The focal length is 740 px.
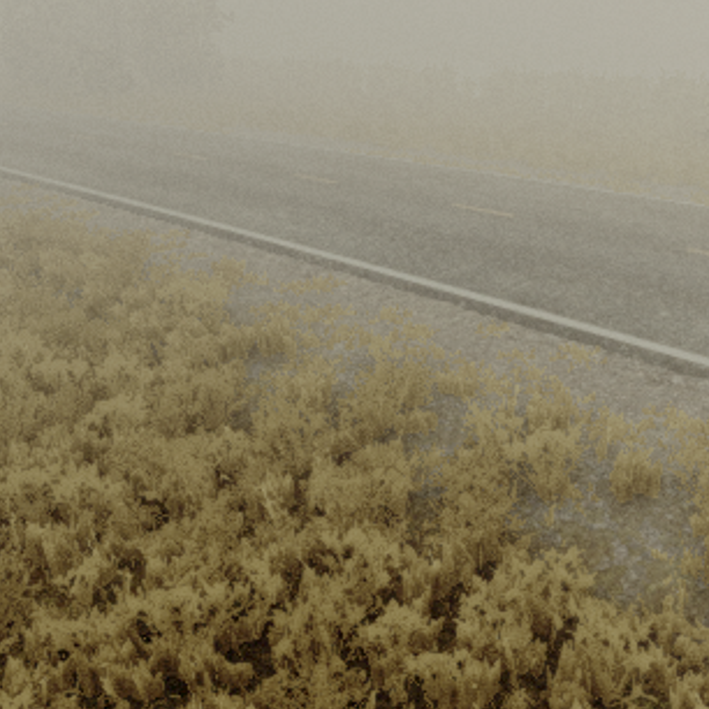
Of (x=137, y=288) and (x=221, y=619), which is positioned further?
(x=137, y=288)

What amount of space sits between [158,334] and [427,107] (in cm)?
2414

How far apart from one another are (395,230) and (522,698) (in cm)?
979

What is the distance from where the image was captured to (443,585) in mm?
5651

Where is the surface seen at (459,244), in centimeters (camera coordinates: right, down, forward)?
(184, -191, 1244)

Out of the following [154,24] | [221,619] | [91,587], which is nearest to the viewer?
[221,619]

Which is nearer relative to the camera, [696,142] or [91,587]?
[91,587]

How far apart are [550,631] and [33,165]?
776 inches

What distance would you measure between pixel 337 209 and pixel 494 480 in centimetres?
981

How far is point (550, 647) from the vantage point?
5172 millimetres

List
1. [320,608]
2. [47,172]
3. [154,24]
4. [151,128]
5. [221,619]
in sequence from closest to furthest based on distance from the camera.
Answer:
[320,608]
[221,619]
[47,172]
[151,128]
[154,24]

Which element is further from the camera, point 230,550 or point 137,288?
point 137,288

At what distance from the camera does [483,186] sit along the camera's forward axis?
53.9 feet

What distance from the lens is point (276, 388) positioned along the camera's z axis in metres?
8.66

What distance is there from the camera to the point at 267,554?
553 centimetres

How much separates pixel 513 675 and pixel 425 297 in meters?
6.61

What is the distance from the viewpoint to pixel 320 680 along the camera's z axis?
462cm

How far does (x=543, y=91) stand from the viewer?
103ft

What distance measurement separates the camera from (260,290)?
1154 centimetres

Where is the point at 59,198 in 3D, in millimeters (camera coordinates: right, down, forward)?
(-6630, -3669, 17847)
